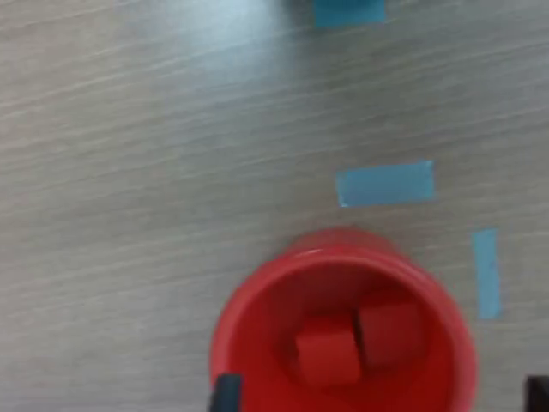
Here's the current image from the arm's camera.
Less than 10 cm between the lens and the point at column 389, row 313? no
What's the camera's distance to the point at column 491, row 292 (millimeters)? 251 mm
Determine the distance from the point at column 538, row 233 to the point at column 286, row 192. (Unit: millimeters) 118 mm
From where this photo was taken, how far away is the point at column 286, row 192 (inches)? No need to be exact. 10 in
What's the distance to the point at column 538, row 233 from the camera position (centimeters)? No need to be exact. 24 cm
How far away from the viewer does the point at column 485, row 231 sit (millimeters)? 246 mm
